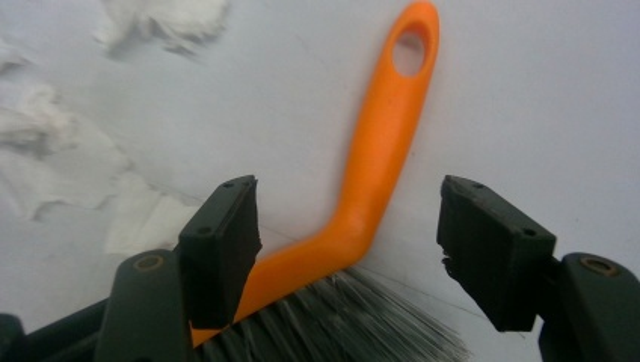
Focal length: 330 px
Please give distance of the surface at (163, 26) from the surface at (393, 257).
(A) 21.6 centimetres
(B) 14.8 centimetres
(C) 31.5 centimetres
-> B
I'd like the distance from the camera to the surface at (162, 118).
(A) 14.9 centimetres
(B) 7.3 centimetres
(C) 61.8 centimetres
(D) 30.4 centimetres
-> A
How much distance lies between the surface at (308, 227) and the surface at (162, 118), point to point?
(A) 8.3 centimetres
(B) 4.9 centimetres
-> A
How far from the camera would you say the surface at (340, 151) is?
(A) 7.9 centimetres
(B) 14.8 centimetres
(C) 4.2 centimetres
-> B
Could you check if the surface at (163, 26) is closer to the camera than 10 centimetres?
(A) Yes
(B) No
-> B
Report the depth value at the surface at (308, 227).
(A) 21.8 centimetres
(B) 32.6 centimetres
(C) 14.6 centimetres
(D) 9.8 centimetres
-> C
